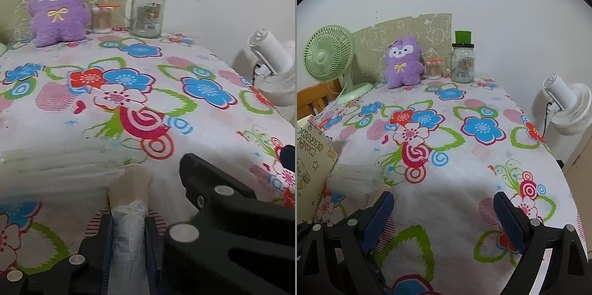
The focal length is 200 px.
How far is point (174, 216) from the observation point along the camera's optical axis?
0.441 feet

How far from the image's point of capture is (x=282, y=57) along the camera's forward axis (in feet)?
1.72

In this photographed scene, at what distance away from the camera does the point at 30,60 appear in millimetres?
315

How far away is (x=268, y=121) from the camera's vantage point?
246 millimetres

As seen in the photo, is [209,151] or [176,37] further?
[176,37]

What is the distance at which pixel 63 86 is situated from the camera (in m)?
0.24

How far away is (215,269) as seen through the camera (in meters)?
0.04

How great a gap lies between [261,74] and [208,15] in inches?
10.44

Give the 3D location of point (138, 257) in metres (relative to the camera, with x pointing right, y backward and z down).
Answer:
(-0.004, -0.095, 0.057)

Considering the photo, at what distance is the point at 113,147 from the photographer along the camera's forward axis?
17.2 centimetres

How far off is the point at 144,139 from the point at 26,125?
12.2 centimetres

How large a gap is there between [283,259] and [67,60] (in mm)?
364

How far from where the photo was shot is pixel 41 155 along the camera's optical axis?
157 millimetres

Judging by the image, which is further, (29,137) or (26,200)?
(29,137)

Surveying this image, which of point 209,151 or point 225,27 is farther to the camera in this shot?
point 225,27

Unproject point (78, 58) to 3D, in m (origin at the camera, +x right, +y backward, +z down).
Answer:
(-0.116, -0.317, -0.160)

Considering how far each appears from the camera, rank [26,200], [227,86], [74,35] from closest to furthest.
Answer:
[26,200] < [227,86] < [74,35]

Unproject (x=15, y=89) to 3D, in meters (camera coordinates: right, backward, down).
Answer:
(-0.182, -0.235, -0.087)

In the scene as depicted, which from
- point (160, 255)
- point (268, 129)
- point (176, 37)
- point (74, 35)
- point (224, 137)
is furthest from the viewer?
point (176, 37)

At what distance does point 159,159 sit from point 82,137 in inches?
2.81

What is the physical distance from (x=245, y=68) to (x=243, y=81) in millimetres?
536

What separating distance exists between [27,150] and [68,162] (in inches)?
1.76

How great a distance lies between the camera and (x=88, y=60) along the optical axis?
1.018ft
